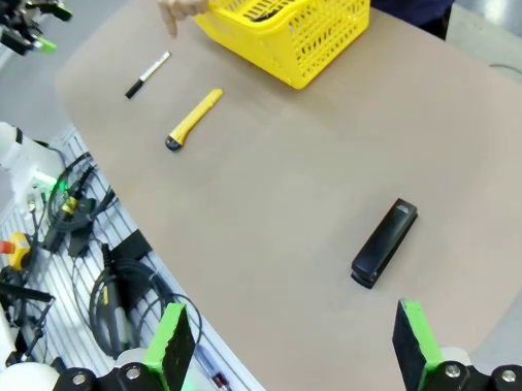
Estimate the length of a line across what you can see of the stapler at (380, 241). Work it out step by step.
True size ≈ 3.4 cm
Edge pixels: (371, 235), (395, 250)
Size in the image = √((395 − 371)² + (250 − 235)²) = 28 px
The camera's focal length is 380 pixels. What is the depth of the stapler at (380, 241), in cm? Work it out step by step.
Depth = focal length × true size / size in the image = 380 × 3.4 / 28 = 46.1 cm
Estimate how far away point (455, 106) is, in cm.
50.6
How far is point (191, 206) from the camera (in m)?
0.655
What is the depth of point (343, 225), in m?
0.522
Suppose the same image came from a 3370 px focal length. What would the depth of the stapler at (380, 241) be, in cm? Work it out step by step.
Depth = focal length × true size / size in the image = 3370 × 3.4 / 28 = 409.2 cm
